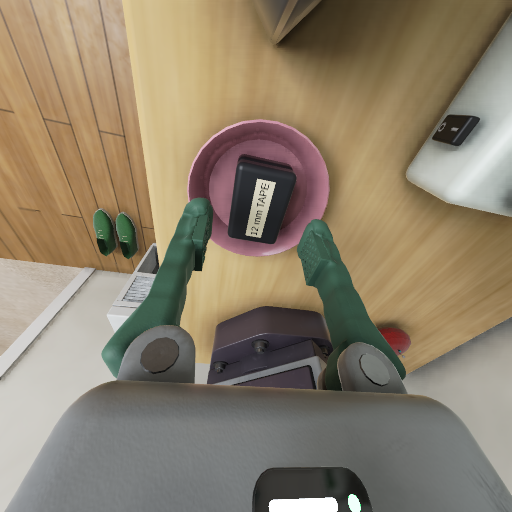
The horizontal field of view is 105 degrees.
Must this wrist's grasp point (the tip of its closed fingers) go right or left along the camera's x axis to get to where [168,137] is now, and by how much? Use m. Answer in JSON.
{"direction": "left", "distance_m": 0.071}

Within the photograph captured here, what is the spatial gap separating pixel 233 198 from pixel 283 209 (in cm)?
4.1

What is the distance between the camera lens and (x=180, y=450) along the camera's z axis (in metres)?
0.032

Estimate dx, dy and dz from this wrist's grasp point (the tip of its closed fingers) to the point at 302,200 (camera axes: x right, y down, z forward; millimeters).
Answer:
(43, -35, 53)

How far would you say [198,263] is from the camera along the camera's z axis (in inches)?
4.10

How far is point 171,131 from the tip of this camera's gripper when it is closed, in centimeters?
10.6

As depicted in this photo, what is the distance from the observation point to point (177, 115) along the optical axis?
147 millimetres

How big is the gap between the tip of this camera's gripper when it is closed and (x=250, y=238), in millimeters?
42

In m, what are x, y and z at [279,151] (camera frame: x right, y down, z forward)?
(0.019, -0.085, 0.160)

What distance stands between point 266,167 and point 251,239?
62 millimetres

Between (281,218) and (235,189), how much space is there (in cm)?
4.4

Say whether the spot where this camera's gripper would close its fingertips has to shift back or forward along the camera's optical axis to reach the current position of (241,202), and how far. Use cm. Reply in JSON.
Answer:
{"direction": "forward", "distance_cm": 1.9}

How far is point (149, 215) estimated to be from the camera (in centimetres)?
105.7

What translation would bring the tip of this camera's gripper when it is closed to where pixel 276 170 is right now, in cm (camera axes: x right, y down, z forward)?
(1.3, -4.3, 0.7)

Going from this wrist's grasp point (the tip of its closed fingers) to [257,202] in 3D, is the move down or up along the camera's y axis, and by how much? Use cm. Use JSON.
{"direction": "up", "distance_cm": 2.4}

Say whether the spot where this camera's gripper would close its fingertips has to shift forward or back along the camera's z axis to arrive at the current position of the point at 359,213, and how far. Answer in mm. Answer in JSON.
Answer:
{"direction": "forward", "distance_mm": 68}

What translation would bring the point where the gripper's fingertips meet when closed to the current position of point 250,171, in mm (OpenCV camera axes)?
(-5, -42, 5)

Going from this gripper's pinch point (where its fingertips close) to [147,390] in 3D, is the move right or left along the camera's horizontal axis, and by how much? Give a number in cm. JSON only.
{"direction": "left", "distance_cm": 2.2}

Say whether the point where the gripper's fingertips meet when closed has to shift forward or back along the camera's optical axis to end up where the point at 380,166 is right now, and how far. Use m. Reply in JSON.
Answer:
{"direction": "forward", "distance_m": 0.038}

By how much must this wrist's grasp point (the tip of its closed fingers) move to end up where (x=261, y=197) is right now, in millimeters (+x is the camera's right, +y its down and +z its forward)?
(3, -27, 17)
